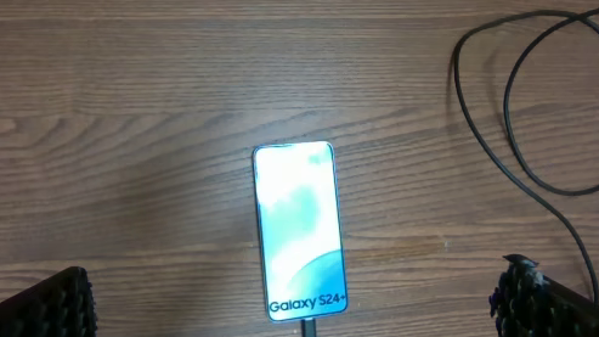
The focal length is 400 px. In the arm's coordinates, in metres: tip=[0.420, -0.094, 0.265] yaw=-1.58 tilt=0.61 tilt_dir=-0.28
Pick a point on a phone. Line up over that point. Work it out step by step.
Phone: at (297, 195)
Spot straight below the gripper: (226, 222)
Error right in the picture ≈ 0.064 m
Error up in the picture ≈ 0.025 m
Picture right, in the arm's axes = (cos(yaw), sin(yaw)) = (cos(-1.58), sin(-1.58)) = (-0.009, -1.000)
Picture up, in the arm's axes = (-sin(yaw), cos(yaw)) = (1.000, -0.009)
Move = error right · picture right + error up · picture up = 0.064 · (-0.009, -1.000) + 0.025 · (1.000, -0.009) = (0.024, -0.064) m
Target = tip + move = (0.420, -0.094) + (0.024, -0.064) = (0.444, -0.158) m
Distance to move = √(0.024² + (-0.064)²) = 0.068 m
Lined up before the move (within 0.02 m)? 0.068 ≥ 0.02, so no
